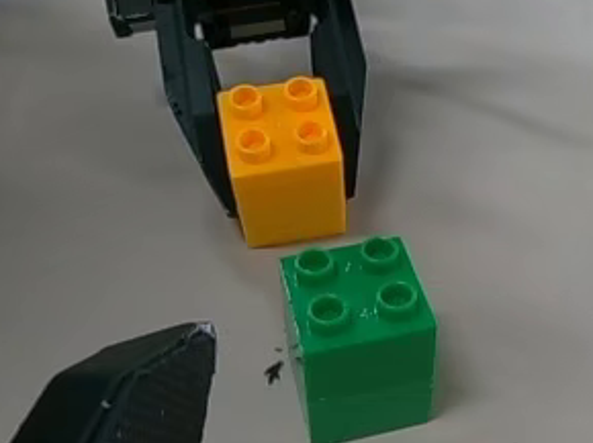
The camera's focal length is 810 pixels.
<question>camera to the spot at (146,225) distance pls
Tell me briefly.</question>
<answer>It's 24.9 cm away.</answer>
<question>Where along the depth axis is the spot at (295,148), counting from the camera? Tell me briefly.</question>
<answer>22.8 cm from the camera.</answer>
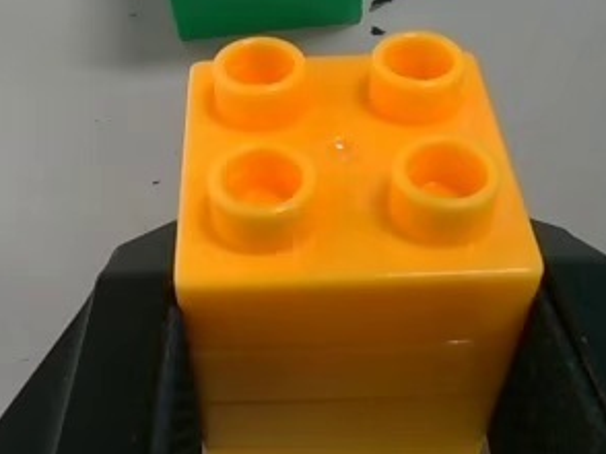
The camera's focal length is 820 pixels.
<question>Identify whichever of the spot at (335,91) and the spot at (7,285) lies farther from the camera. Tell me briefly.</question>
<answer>The spot at (7,285) is further away.</answer>
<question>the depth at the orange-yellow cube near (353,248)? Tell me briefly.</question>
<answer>Roughly 7.1 cm from the viewpoint.</answer>
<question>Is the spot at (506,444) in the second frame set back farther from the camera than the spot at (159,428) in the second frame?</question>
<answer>Yes</answer>
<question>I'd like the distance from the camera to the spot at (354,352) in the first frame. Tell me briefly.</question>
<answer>It's roughly 17.4 cm from the lens.</answer>
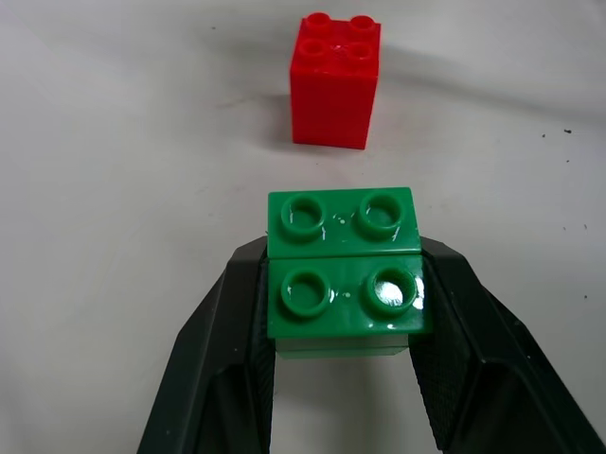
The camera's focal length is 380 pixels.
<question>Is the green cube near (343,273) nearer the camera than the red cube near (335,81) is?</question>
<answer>Yes</answer>
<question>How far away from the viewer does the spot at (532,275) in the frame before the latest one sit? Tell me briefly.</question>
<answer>Looks like 7.0 cm.</answer>
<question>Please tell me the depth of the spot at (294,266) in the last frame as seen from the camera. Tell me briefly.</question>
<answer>The depth is 7.8 cm.</answer>
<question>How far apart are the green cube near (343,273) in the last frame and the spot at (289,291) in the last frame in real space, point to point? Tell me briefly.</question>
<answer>roughly 1.2 cm</answer>
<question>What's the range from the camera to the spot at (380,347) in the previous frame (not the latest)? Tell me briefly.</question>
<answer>Estimated at 7.6 cm.</answer>
